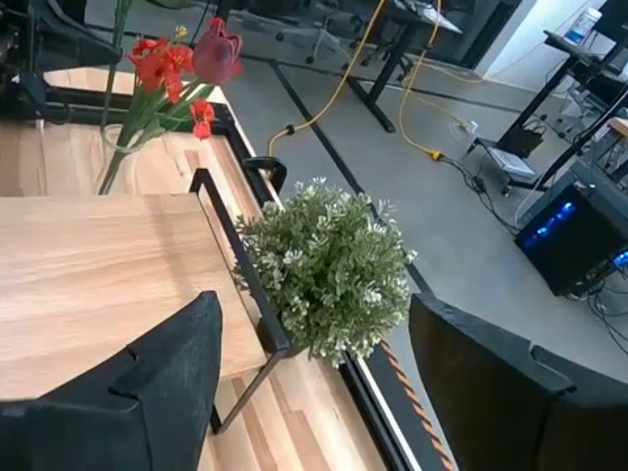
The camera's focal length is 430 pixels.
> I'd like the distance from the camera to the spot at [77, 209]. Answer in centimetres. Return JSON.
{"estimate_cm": 35.6}
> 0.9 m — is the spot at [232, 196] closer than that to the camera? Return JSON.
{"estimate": true}
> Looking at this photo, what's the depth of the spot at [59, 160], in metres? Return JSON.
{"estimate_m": 0.579}
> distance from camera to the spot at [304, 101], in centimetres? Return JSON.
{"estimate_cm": 301.4}
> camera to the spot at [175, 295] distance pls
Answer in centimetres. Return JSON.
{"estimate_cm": 33.9}
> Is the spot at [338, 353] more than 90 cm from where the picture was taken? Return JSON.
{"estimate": false}
